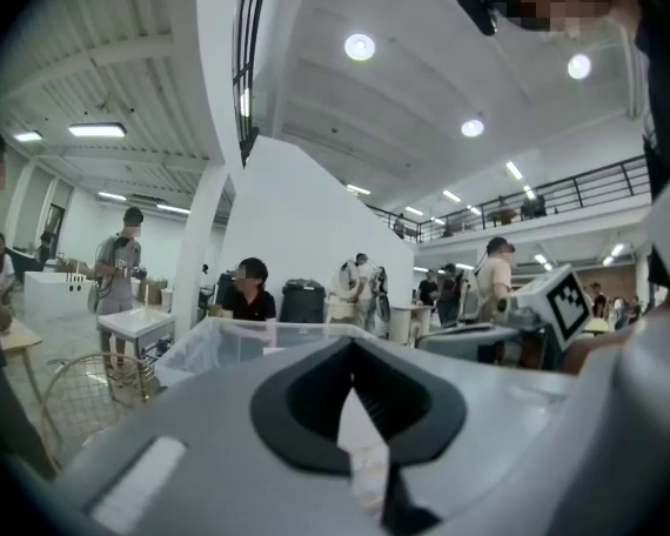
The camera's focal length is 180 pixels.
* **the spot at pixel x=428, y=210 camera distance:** 691 cm
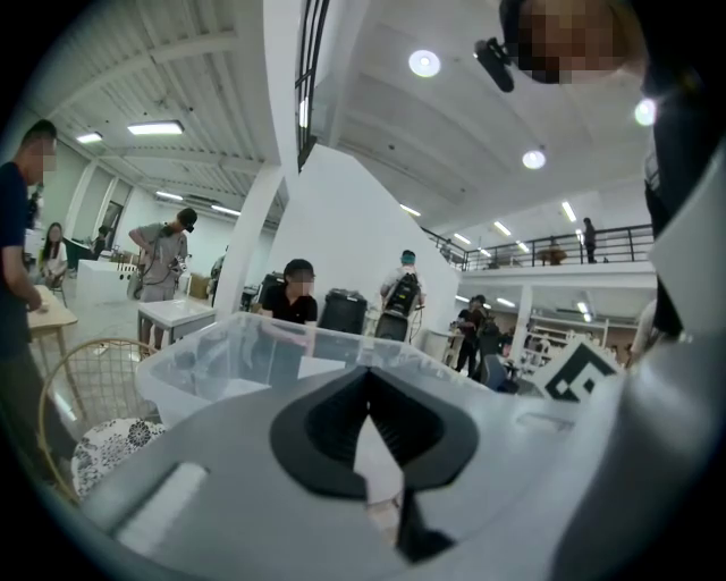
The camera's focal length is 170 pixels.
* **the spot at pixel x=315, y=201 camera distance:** 278 cm
